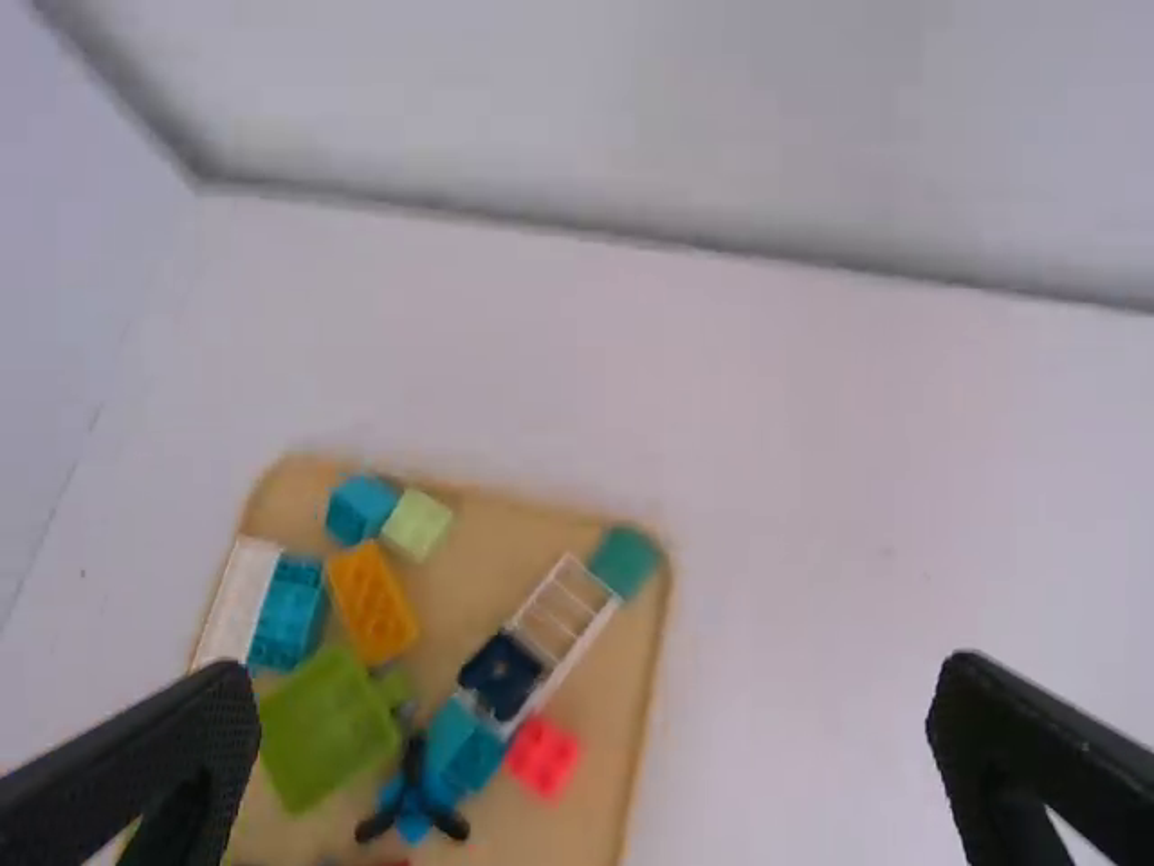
Prompt: To look directly at the orange block @ (370,603), should a person facing the camera head-on turn right or left?
a) left b) right
Response: b)

Prompt: Taking max over x of the image's centre point and the blue block @ (363,504), which would be picked, the centre or the object?
a) the object b) the centre
Response: b)

